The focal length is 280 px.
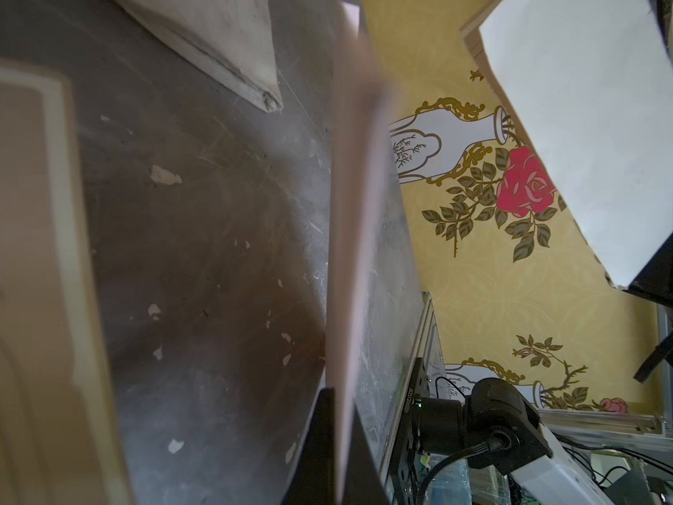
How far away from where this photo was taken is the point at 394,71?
0.582 meters

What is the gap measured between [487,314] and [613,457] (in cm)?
34.6

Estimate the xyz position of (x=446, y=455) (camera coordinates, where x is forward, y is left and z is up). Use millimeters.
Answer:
(372, -141, -243)

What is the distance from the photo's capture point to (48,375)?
8.9 centimetres

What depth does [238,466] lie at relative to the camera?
0.148 meters

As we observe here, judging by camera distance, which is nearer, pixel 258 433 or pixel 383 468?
pixel 258 433

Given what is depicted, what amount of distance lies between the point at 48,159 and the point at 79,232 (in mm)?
25

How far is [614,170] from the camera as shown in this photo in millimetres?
175

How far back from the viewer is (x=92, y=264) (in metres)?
0.102

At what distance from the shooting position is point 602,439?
1.933 feet

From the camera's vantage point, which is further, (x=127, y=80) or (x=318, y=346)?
(x=318, y=346)

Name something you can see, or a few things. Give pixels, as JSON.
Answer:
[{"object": "envelope", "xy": [349, 261]}]

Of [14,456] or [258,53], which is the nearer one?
[14,456]

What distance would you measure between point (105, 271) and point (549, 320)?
2.410 ft

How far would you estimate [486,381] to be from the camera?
376 millimetres

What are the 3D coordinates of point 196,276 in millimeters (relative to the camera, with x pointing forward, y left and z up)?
(139, 70, -11)

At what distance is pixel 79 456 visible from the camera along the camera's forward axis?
0.093 metres
